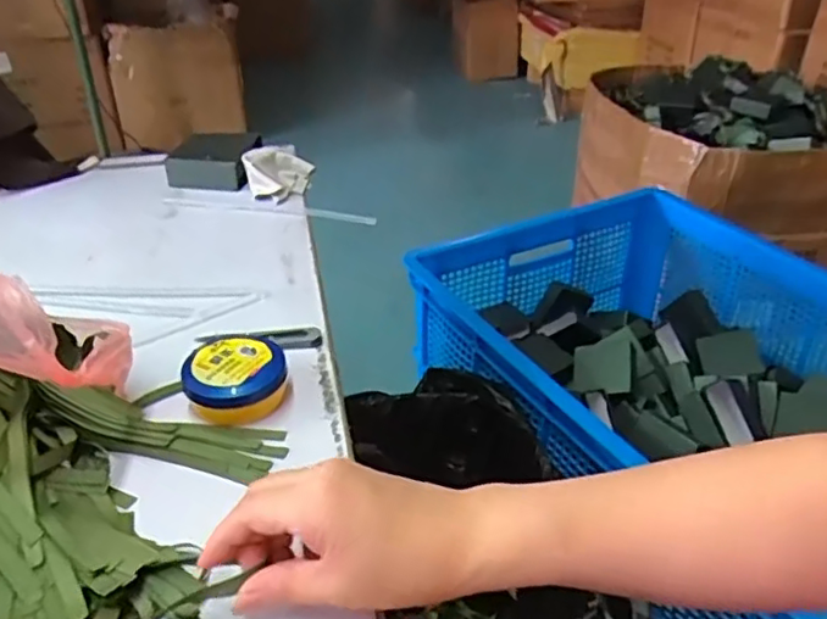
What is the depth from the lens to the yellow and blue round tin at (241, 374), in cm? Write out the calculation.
Opposite edges: (180, 378), (288, 378)
True size across the view ≈ 7.8 cm
Apparent size = 288 − 180 = 108 px
Focal length ≈ 720 px
Distance from the camera = focal length × true size / apparent size = 720 × 7.8 / 108 = 52.0 cm
